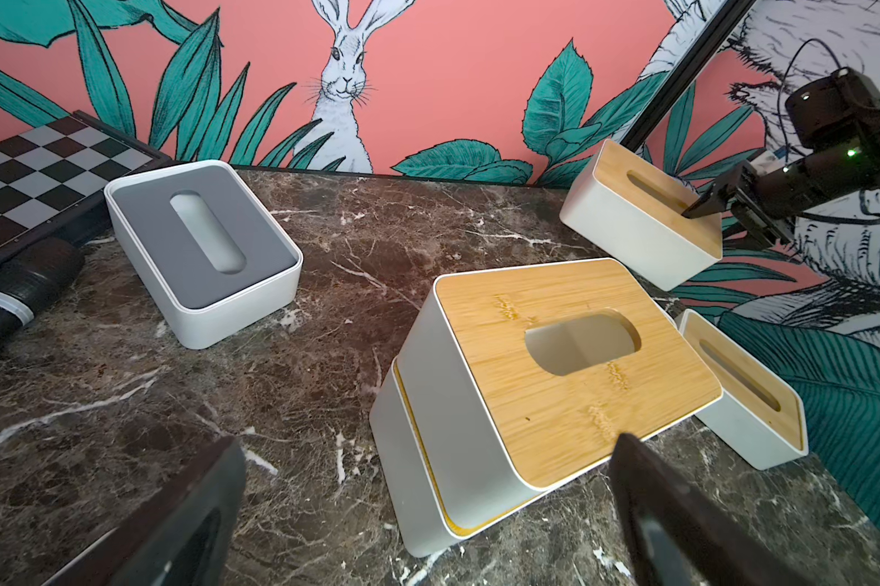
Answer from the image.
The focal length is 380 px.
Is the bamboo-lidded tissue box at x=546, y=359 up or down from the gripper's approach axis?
Down.

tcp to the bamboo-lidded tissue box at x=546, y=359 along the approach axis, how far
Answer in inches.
Approx. 4.9 inches.

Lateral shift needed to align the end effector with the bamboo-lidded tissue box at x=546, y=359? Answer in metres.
0.080 metres to the right.

